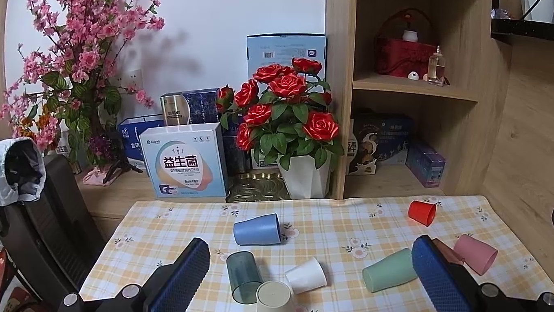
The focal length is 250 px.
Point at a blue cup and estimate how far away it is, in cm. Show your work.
Pixel: (257, 230)
Opposite edges: (253, 217), (260, 246)
Span in pixels = √((260 − 253)² + (246 − 217)²) = 30 px
Physical span ≈ 6.9 cm
Depth = focal length × physical span / span in pixels = 250 × 6.9 / 30 = 57.5 cm
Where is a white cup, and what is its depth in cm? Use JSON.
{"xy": [307, 275], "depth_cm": 44.7}
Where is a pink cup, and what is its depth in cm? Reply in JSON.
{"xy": [476, 254], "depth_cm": 46.9}
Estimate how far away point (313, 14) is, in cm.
81.6
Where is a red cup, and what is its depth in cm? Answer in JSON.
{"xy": [422, 212], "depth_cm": 63.8}
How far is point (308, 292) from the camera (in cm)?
46.6
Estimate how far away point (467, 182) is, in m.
0.755
